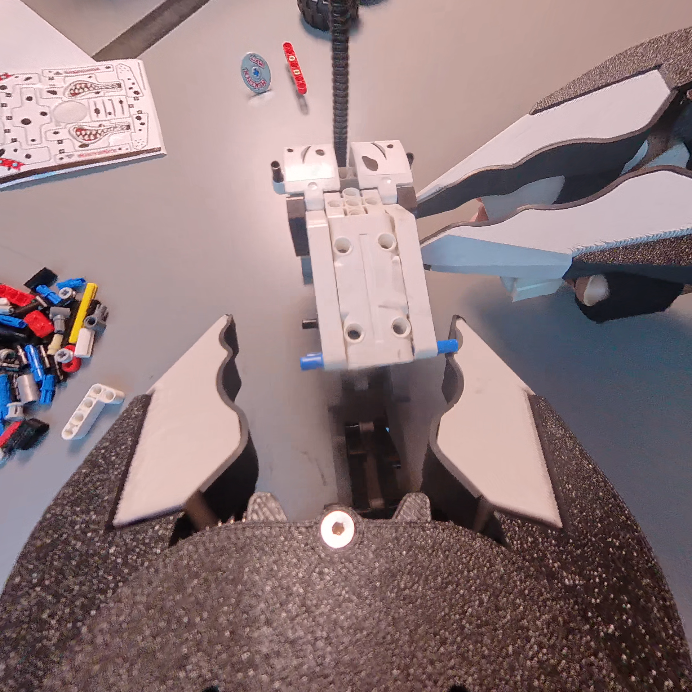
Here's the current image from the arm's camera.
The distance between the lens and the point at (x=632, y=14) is 28.7 cm.
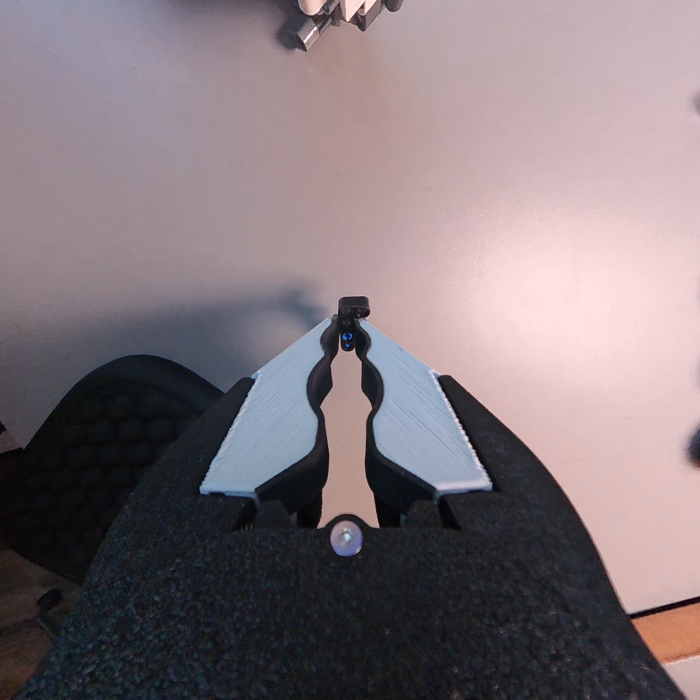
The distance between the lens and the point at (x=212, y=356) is 17.8 cm.
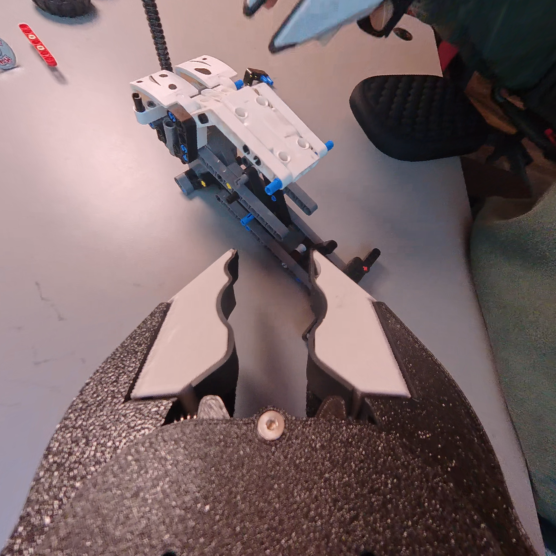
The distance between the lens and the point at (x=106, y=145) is 19.9 cm.
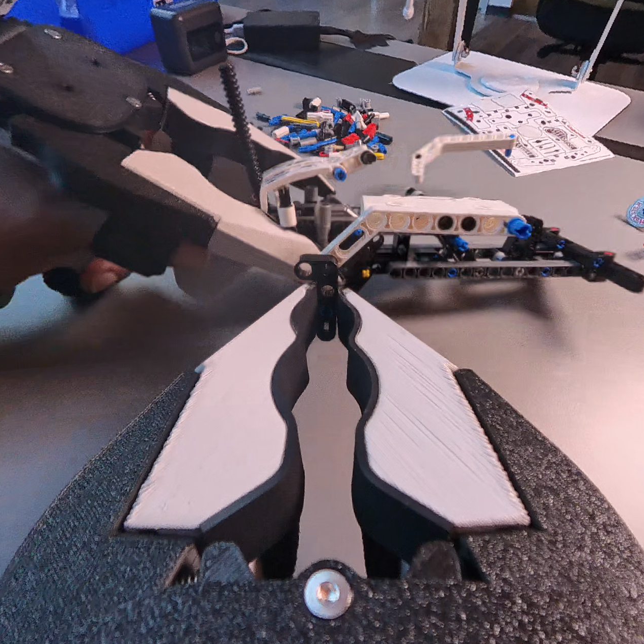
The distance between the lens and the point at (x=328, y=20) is 308.2 cm.
